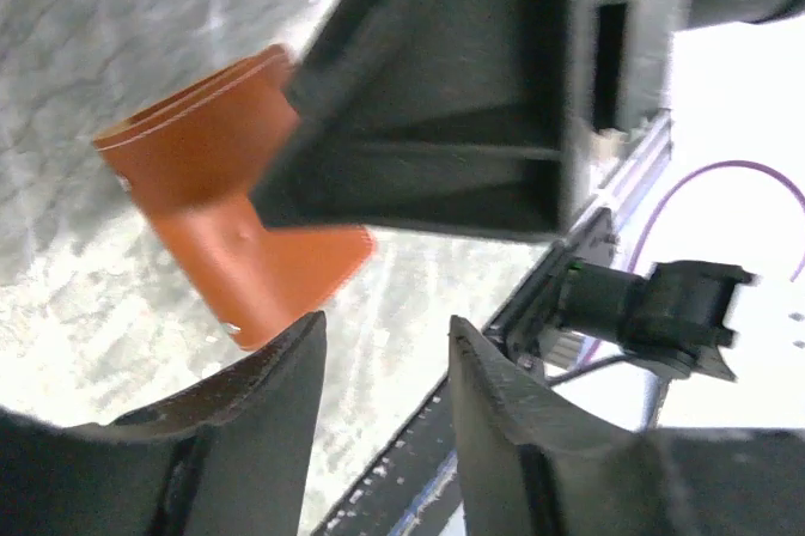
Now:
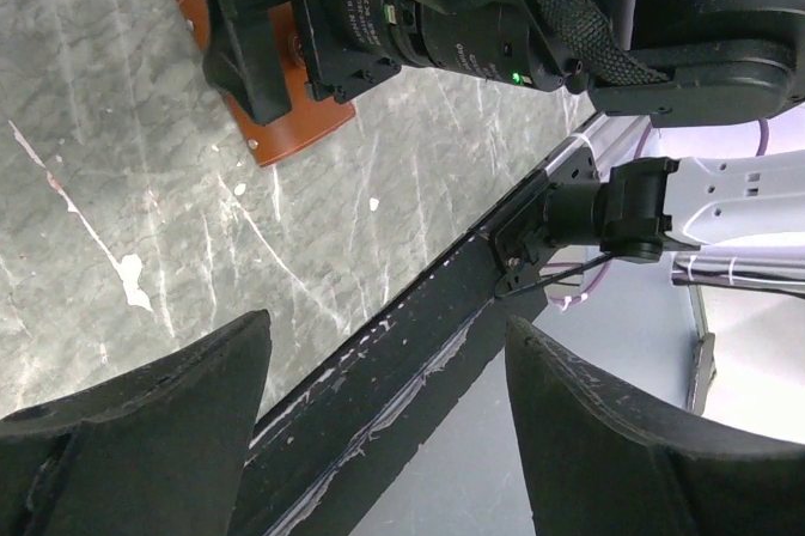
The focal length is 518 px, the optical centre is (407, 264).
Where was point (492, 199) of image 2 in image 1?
[507, 290]
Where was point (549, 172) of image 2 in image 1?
[567, 242]
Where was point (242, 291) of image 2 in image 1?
hidden
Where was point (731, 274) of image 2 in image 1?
hidden
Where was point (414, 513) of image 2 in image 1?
out of view
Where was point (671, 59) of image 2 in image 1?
moved
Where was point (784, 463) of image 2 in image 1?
on the gripper
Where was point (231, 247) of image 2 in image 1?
hidden
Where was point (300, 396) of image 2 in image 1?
out of view
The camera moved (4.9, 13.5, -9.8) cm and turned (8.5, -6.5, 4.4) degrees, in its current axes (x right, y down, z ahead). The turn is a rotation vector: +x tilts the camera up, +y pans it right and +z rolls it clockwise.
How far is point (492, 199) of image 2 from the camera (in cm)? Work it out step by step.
Match in image 1: (507, 290)
Lens distortion: small
Corrected for the turn = (507, 290) rotated by (-8.5, 6.5, -4.4) degrees = (577, 360)
Parallax in y = 360 - 199 = 161 px
Pixels from centre = 360 - 264 = 96 px
Depth = (focal length * move down - pixels from centre * move ahead) / parallax = (518 * 13.5 - 96 * (-9.8)) / 161 = (6993 - (-940.8)) / 161 = 7933.8 / 161 = 49.3 cm
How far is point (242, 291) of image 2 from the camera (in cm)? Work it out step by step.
Match in image 1: hidden, so can't triangulate
Estimated depth ~ 32.9 cm
